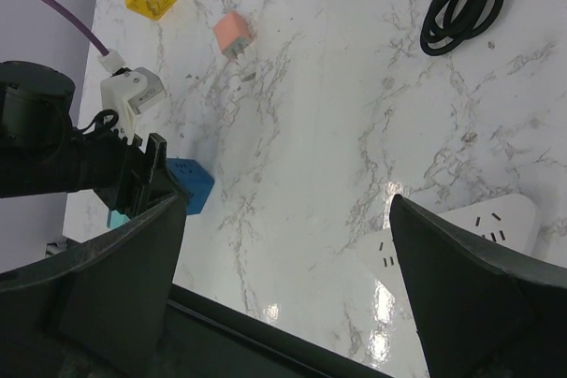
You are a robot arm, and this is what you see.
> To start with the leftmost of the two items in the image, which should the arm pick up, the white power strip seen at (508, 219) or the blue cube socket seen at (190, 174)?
The blue cube socket.
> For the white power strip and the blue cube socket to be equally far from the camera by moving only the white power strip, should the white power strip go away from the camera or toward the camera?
Away from the camera.
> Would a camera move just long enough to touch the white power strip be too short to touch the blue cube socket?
Yes.
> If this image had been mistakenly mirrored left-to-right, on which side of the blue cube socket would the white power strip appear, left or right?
Left.
